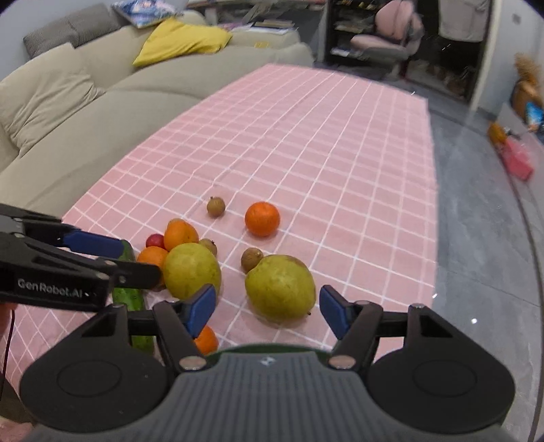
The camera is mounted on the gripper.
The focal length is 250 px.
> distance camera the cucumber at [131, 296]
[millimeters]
235 millimeters, roughly.
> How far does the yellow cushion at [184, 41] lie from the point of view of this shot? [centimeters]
Around 95.2 centimeters.
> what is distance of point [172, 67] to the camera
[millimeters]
The camera is 858 millimeters from point [172, 67].
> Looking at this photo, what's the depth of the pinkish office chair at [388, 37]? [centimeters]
It's about 154.7 centimeters away.
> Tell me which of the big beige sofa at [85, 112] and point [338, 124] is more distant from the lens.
The big beige sofa at [85, 112] is the farther one.
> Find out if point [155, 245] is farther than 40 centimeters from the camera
no
